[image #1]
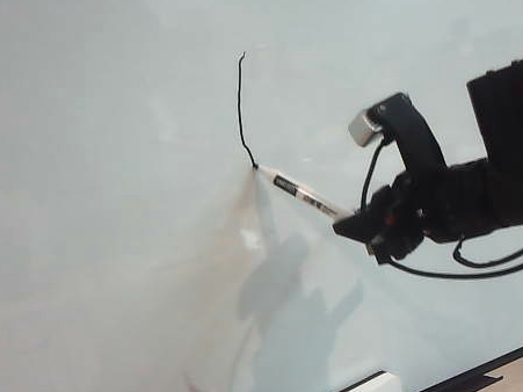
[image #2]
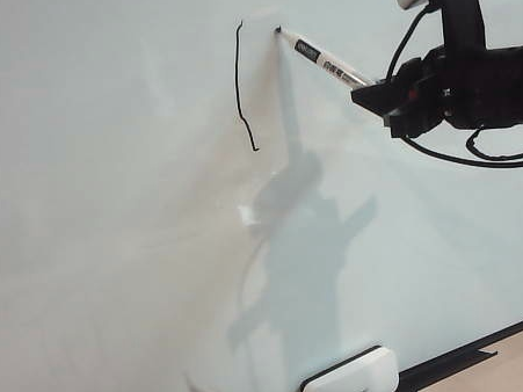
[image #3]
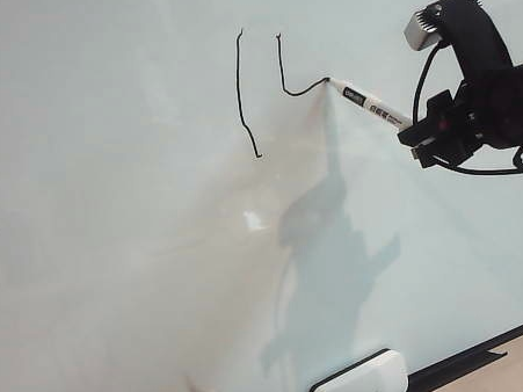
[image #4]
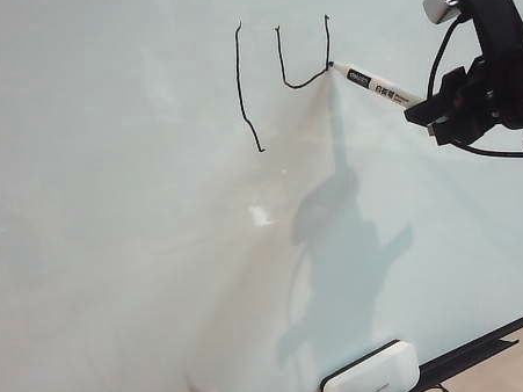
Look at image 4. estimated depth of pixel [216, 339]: 55.8 centimetres
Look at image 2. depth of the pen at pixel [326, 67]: 50.1 centimetres
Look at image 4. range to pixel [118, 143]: 48.6 centimetres
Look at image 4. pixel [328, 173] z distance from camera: 57.8 centimetres
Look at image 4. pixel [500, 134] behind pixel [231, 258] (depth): 12.0 centimetres
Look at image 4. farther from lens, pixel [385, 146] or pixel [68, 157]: pixel [385, 146]
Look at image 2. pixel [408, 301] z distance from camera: 67.1 centimetres
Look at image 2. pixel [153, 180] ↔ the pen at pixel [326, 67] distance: 19.6 centimetres
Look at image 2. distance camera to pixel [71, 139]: 47.0 centimetres
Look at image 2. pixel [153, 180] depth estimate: 50.7 centimetres
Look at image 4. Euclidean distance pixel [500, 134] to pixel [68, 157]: 51.6 centimetres
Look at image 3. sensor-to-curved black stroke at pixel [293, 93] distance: 55.0 centimetres
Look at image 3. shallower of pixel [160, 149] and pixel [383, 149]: pixel [160, 149]
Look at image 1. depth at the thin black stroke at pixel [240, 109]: 52.9 centimetres
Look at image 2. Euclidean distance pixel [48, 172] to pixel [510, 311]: 65.2 centimetres
